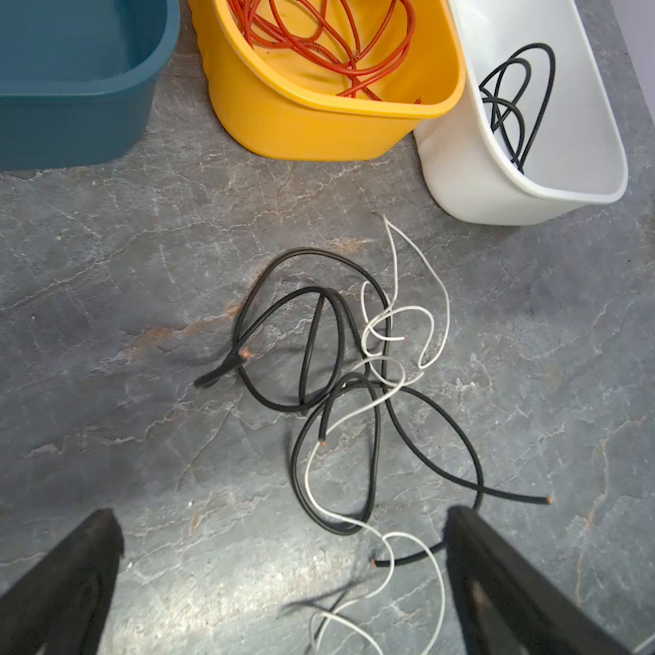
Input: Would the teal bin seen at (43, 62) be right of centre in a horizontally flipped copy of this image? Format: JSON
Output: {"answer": "yes"}
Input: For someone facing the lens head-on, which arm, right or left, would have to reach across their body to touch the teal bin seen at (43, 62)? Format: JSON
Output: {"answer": "left"}
